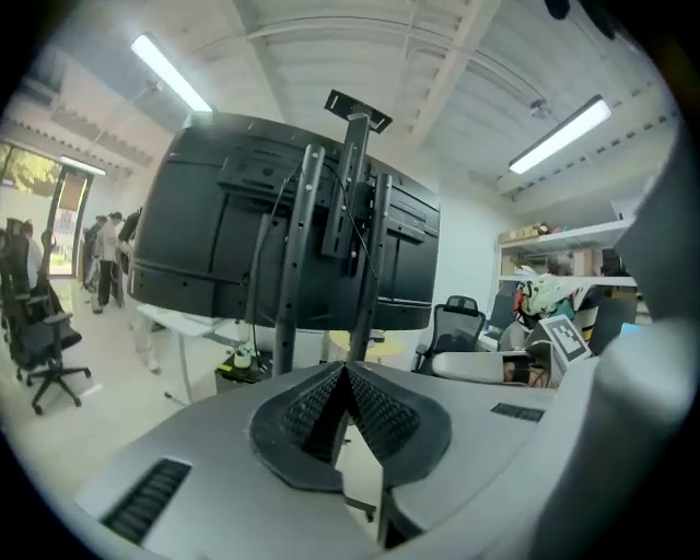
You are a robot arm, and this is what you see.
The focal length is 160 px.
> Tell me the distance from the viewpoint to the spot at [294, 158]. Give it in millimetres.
The spot at [294, 158] sits about 382 mm away.
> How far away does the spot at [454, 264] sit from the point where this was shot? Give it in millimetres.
It's roughly 1782 mm from the lens.
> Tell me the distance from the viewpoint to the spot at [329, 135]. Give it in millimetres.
I'd say 1698 mm.
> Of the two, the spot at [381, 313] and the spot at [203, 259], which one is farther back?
The spot at [381, 313], by depth.
